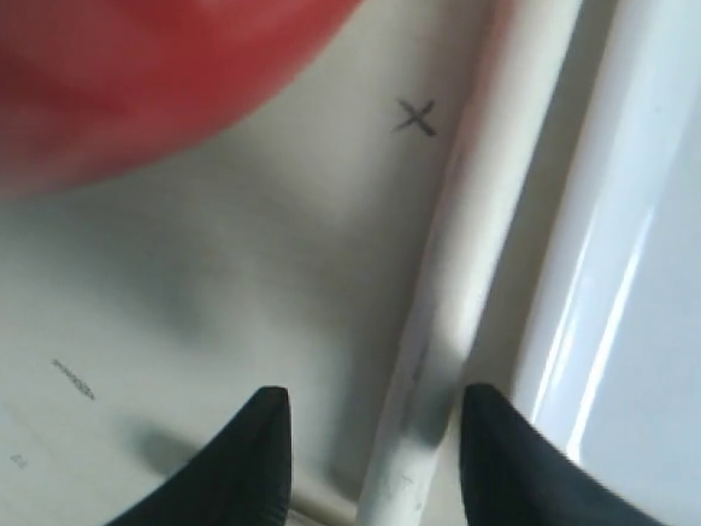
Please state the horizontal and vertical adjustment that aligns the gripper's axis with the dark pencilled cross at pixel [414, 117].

0.8cm right / 6.0cm up

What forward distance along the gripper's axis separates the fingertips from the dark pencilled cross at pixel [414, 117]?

2.3cm

